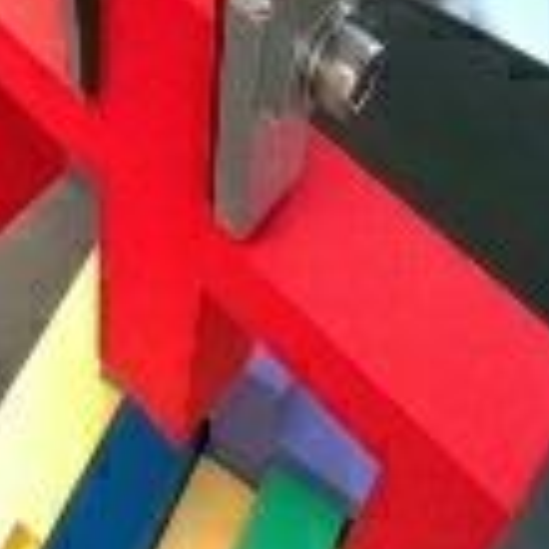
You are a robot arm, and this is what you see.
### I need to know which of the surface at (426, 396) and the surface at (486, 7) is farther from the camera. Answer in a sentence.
The surface at (486, 7) is the farther one.

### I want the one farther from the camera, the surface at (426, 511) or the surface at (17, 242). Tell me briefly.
Looks like the surface at (17, 242).

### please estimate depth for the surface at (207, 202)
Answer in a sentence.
I'd say 14.6 centimetres.

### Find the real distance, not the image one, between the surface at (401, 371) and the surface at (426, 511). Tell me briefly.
Looks like 2.1 centimetres.

